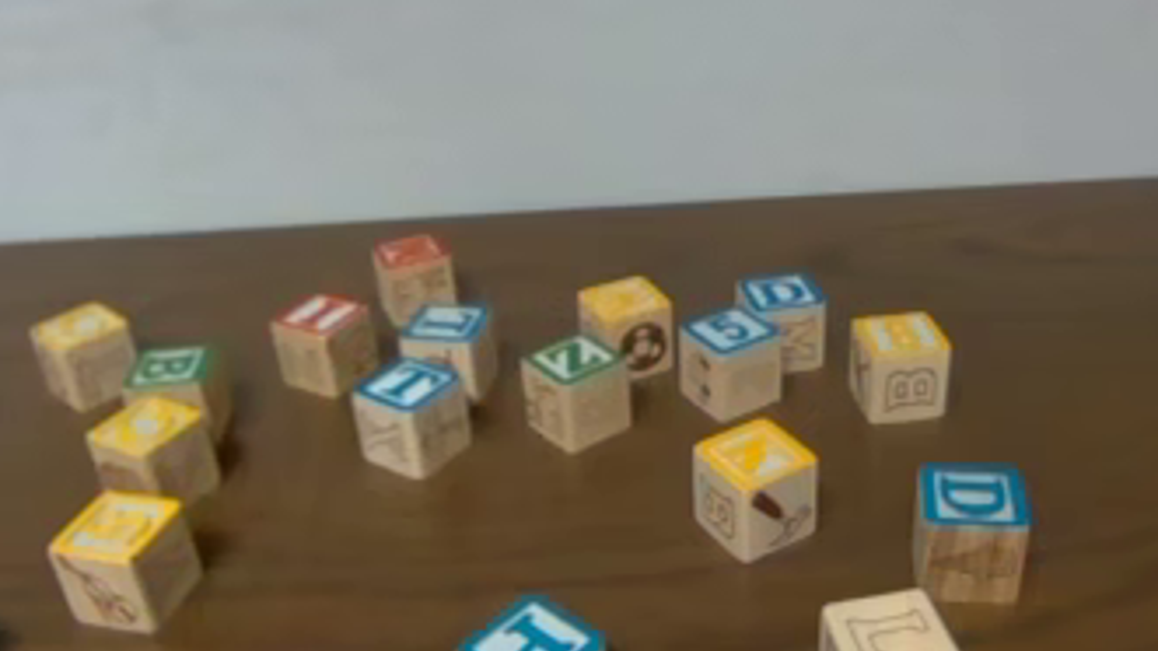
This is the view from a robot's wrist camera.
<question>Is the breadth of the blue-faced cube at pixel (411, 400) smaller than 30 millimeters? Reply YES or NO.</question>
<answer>NO</answer>
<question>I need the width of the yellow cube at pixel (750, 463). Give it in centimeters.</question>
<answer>~3.9 centimeters</answer>
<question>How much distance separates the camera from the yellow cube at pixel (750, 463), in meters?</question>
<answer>~0.364 meters</answer>
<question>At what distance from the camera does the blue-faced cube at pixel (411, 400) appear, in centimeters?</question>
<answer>~40.4 centimeters</answer>
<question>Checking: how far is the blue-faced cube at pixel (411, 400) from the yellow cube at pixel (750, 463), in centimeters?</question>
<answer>~12.5 centimeters</answer>
